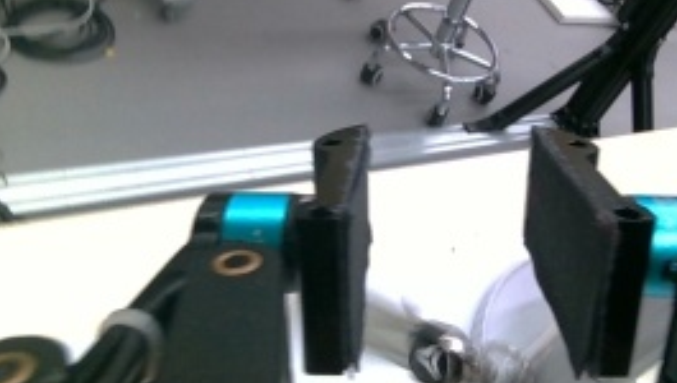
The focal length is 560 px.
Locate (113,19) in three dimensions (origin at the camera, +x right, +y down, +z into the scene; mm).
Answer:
(-547, -425, 1390)

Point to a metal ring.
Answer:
(440,361)

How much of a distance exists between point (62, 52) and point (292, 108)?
517mm

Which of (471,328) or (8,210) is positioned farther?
(8,210)

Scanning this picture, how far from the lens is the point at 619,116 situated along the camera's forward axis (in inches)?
65.40

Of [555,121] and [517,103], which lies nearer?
[517,103]

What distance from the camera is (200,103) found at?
1.29m

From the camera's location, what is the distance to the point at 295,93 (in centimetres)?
137.6

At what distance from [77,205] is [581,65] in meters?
1.19

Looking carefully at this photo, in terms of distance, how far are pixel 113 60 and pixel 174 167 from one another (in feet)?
1.13

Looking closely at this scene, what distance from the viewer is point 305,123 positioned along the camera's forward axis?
132.0 centimetres

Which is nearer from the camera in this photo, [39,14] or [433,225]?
[433,225]

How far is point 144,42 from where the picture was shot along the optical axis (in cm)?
136.5

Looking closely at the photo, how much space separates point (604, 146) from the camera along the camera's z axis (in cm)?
48.2

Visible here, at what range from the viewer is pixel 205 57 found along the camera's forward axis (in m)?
1.38

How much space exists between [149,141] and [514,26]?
1281 mm

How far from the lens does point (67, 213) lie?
105.2 centimetres

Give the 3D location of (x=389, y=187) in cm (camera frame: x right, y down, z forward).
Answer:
(3.8, -0.3, 39.9)
